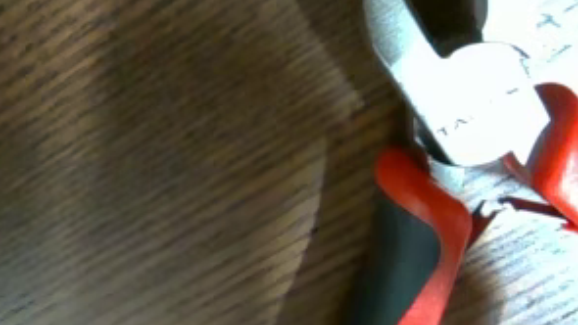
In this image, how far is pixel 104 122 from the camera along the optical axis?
79 millimetres

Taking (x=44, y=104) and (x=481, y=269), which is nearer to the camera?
(x=44, y=104)

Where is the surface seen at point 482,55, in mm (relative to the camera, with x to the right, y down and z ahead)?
(21, -12, 73)

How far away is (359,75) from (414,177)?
0.01m

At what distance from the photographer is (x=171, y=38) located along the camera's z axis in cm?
7.6

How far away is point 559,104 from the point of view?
3.11 inches

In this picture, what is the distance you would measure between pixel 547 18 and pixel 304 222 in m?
0.04

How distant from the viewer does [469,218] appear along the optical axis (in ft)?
0.27

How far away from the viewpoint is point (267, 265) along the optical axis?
0.308 ft

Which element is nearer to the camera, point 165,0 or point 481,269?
point 165,0

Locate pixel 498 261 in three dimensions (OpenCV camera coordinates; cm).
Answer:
(3.1, 1.5, 10.1)

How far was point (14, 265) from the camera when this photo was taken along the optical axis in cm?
8.6

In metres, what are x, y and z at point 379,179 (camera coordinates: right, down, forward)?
(0.011, 0.002, 0.083)

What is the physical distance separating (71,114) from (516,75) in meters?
0.05

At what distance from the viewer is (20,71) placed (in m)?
0.07

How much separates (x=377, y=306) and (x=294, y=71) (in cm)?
3.4

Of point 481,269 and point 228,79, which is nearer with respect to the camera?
point 228,79

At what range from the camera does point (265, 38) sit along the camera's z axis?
0.255 ft

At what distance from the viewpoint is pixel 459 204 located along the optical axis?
0.08 metres
